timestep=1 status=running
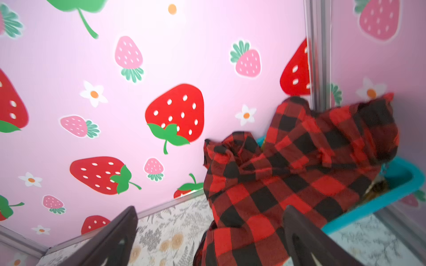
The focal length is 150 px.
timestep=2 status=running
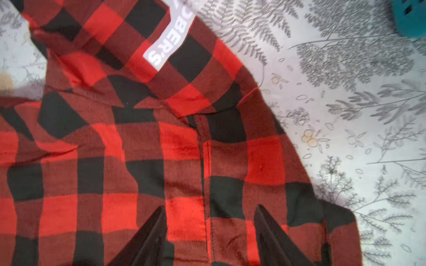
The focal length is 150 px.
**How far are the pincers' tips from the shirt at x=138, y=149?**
0.101 metres.

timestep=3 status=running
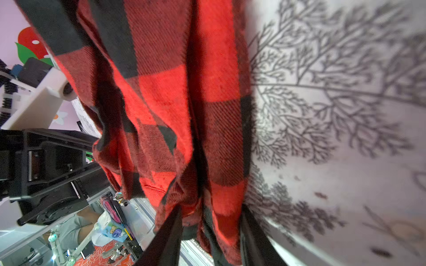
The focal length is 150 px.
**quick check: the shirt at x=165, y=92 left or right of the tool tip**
Left.

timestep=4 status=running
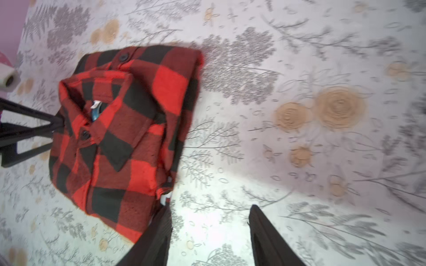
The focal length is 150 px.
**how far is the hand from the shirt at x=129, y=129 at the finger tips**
0.123 metres.

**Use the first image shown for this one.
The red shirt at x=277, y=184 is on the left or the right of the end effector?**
Right.

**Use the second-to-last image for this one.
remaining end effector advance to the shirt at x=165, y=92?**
0.006 metres.

